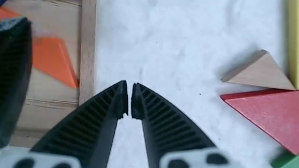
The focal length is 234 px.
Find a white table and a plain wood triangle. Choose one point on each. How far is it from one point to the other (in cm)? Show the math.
White table: at (175, 8), depth ≈ 15.5 cm
Plain wood triangle: at (257, 73), depth ≈ 15.1 cm
Difference in the image plane ≈ 6.6 cm
Depth difference = 15.5 - 15.1 = 0.4 cm
Distance = √(difference in the image plane² + depth difference²) = √(6.6² + 0.4²) = 6.6 cm
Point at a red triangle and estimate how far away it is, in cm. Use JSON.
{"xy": [273, 111], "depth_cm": 15.6}
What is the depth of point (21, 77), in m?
0.12
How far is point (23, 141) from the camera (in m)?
0.18
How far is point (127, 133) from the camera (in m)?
0.17
